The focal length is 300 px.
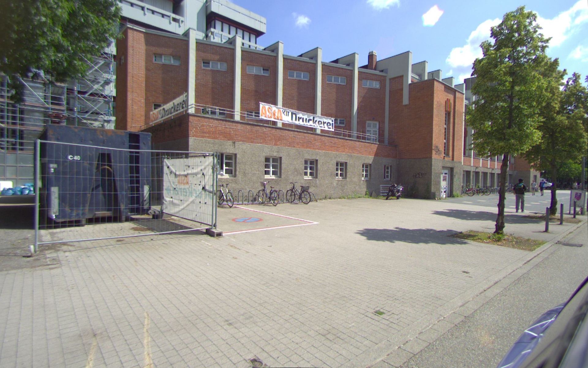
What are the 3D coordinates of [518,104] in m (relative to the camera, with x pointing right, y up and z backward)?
(6.32, 2.02, -8.43)

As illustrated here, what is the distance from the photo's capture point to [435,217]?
1202 centimetres

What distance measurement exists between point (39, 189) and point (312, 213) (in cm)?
868

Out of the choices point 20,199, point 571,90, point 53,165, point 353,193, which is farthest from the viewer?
point 353,193

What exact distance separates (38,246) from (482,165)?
135ft

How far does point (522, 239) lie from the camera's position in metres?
8.18

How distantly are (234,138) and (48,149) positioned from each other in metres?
8.24

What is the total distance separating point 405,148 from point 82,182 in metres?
22.7

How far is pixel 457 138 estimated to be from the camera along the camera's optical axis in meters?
26.3

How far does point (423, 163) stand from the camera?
23.9 m

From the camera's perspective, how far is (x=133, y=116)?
20.7 meters

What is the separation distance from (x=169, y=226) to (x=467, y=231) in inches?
344

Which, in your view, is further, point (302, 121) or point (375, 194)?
point (375, 194)

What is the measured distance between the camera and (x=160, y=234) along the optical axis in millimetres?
7423

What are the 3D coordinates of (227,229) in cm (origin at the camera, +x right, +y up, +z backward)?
(-170, -128, -821)

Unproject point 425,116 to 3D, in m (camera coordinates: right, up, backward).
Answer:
(10.58, 4.85, -23.79)

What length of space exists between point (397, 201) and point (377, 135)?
28.1 ft

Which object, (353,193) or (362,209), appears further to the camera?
(353,193)

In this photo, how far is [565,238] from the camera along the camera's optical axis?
28.0ft

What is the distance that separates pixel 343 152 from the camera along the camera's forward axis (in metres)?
20.8

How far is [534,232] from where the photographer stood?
30.9 ft

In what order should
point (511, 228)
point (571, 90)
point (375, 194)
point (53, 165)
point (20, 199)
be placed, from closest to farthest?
point (53, 165) → point (511, 228) → point (571, 90) → point (20, 199) → point (375, 194)

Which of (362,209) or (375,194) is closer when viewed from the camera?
(362,209)
